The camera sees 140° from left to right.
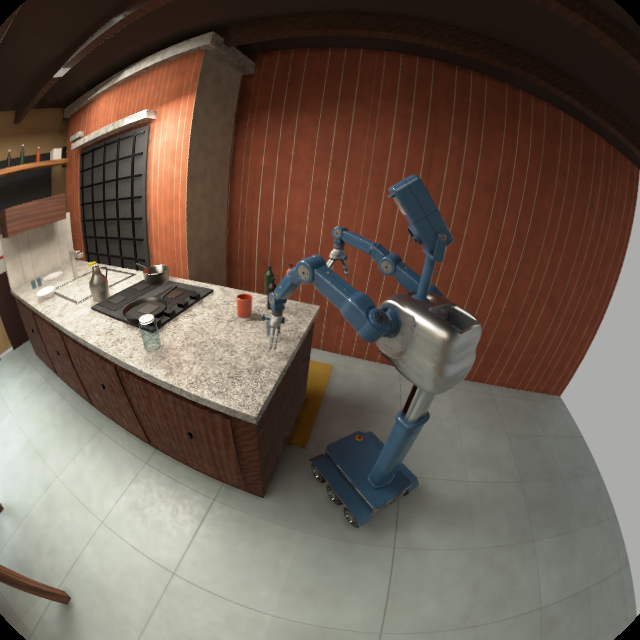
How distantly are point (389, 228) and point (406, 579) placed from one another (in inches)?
107.56

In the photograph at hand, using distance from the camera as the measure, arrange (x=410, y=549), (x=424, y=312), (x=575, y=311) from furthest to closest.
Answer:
(x=575, y=311)
(x=410, y=549)
(x=424, y=312)

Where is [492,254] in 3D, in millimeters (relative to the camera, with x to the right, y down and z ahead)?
(1669, -634, 2100)

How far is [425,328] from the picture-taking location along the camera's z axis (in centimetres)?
82.1

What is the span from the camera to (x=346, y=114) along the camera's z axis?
1.856 m

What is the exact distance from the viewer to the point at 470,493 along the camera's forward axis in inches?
58.30

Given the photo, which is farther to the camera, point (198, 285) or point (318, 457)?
point (198, 285)

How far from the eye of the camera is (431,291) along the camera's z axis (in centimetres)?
111.7

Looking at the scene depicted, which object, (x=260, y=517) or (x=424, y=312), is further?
(x=260, y=517)

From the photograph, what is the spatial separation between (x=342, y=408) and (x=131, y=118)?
329.6 cm

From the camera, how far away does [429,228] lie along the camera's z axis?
0.805 metres

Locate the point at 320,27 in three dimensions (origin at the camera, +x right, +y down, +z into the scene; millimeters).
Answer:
(4, -2125, 1037)

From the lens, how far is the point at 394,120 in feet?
5.873

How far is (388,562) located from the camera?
106.4cm

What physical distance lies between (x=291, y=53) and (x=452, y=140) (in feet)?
5.869

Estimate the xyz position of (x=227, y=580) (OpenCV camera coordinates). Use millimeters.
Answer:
(-514, 1448, 871)

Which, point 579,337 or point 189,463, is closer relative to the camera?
point 189,463

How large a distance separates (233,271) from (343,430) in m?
2.047

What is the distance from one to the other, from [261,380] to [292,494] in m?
0.958

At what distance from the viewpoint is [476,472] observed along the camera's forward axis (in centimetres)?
165.1

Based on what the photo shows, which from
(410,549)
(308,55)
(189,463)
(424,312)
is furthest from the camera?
(308,55)

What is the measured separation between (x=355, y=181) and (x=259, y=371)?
1.875 m

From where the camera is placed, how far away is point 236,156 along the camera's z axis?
88.02 inches
